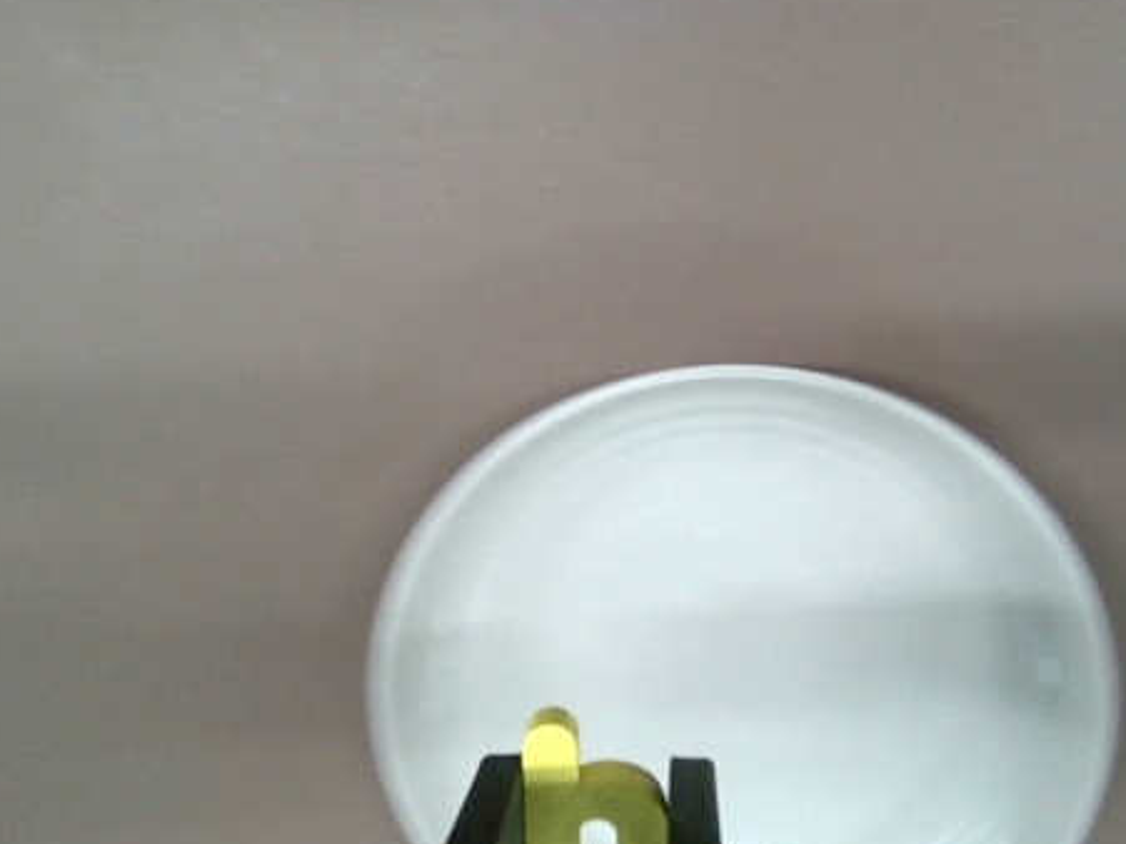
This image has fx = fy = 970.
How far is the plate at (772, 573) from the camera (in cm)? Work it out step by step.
True size ≈ 19.4 cm
Opposite edges: (392, 568), (1115, 694)
Size in the image = √((1115 − 392)² + (694 − 568)²) = 734 px
Depth = focal length × true size ÷ size in the image = 970 × 19.4 ÷ 734 = 25.6 cm
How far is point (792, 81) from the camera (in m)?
0.24
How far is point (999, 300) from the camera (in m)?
0.25
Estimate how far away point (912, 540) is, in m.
0.26
